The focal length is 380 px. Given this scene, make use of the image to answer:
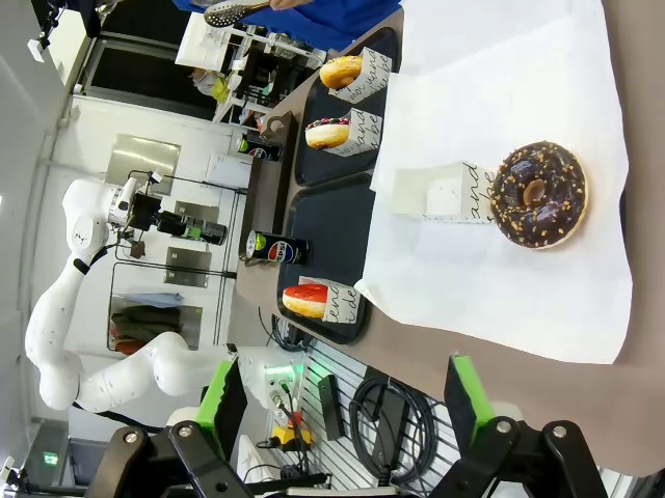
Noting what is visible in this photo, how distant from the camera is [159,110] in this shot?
338.5 cm

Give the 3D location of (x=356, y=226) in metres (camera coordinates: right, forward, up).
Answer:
(0.045, 0.563, 0.051)

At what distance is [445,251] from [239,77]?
2.447 metres

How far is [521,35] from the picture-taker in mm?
309

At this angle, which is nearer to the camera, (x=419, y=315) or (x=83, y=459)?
(x=419, y=315)

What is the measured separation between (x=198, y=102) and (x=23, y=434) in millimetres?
4034

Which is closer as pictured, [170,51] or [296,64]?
[296,64]

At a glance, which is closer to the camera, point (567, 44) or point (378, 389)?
point (567, 44)

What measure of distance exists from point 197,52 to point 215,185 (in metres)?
1.590

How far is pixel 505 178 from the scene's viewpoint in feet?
1.016

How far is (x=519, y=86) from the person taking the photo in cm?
31.6

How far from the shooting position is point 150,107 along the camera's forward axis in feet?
11.060

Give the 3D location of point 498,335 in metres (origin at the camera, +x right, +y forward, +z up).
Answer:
(0.157, 0.320, -0.069)

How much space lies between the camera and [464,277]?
364 millimetres

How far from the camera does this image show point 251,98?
8.299 ft

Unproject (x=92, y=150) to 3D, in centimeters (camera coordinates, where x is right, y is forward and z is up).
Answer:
(-233.6, 318.1, 109.9)

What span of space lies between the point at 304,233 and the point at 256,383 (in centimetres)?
49.9

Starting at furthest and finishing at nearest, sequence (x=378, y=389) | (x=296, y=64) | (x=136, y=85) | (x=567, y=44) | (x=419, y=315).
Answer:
1. (x=136, y=85)
2. (x=296, y=64)
3. (x=378, y=389)
4. (x=419, y=315)
5. (x=567, y=44)

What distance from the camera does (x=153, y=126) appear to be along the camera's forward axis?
3.376 metres

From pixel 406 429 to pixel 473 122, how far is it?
497mm

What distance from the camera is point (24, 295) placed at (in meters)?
2.886

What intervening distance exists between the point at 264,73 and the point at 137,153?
169.5cm

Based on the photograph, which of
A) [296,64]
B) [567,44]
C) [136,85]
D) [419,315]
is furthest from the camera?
[136,85]
